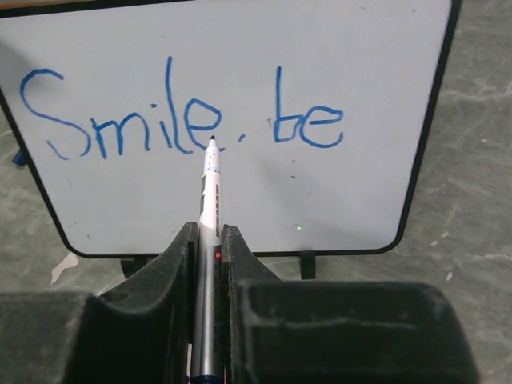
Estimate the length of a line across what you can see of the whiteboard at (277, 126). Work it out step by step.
Real size ≈ 29.8 cm
Opposite edges: (14, 129), (428, 125)
Size in pixels = √((428 − 14)² + (129 − 125)²) = 414 px
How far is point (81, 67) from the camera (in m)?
0.230
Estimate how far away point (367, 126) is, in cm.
23.9
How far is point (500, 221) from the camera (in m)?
0.330
